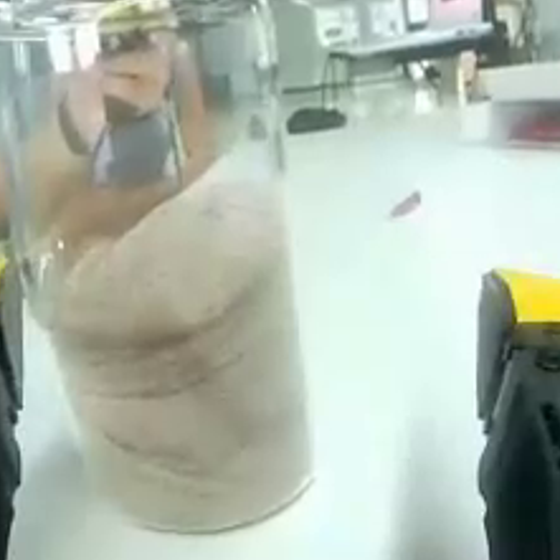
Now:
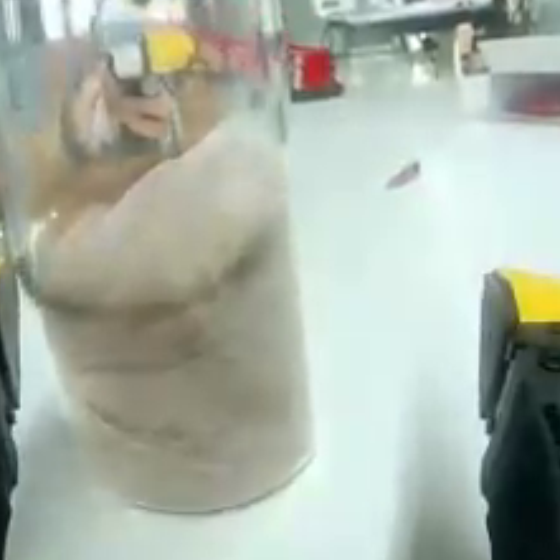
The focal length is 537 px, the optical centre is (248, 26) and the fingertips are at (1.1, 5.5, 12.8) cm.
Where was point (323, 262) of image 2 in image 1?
[323, 291]
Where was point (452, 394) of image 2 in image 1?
[450, 421]
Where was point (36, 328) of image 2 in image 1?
[45, 350]
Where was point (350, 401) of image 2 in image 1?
[352, 427]
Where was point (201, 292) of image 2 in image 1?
[205, 321]
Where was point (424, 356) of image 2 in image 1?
[423, 383]
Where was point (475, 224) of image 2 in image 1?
[474, 251]
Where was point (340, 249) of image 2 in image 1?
[341, 278]
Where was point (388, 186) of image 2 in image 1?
[390, 216]
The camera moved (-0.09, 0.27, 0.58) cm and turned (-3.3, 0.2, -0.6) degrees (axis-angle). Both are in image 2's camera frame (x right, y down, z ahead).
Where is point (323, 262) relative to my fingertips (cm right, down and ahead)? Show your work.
Same point in image 1: (323, 291)
Lens distortion: too large to triangulate
Estimated depth ~ 26.1 cm
Right of the camera ~ 3.9 cm
Down from the camera ~ 12.4 cm
Offset = (right, down, depth) - fingertips = (3.9, 12.4, 26.1) - (1.1, 5.5, 12.8) = (2.8, 6.9, 13.3) cm
Between the fingers? no
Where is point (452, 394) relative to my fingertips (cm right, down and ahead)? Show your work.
Same point in image 1: (450, 421)
Lens distortion: too large to triangulate
Estimated depth ~ 13.6 cm
Right of the camera ~ 6.7 cm
Down from the camera ~ 12.1 cm
Offset = (right, down, depth) - fingertips = (6.7, 12.1, 13.6) - (1.1, 5.5, 12.8) = (5.6, 6.6, 0.8) cm
Between the fingers? no
